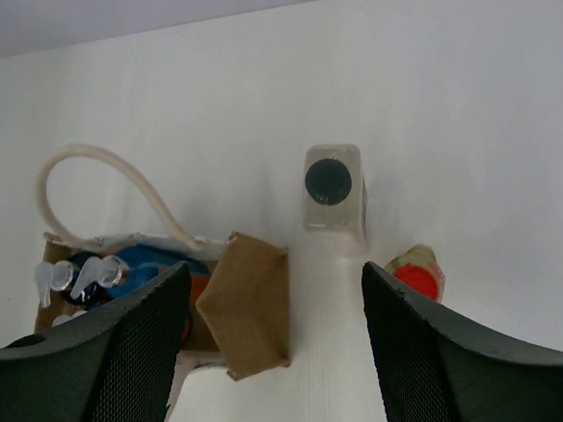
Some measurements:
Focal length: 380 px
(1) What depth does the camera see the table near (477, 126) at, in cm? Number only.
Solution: 44.8
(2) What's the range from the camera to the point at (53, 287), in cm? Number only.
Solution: 34.6
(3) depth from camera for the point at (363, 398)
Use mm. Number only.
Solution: 405
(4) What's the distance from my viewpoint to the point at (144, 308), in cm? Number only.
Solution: 9.8
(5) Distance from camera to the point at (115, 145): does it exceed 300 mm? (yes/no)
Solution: yes
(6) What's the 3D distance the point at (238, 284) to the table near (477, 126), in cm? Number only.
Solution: 33.6
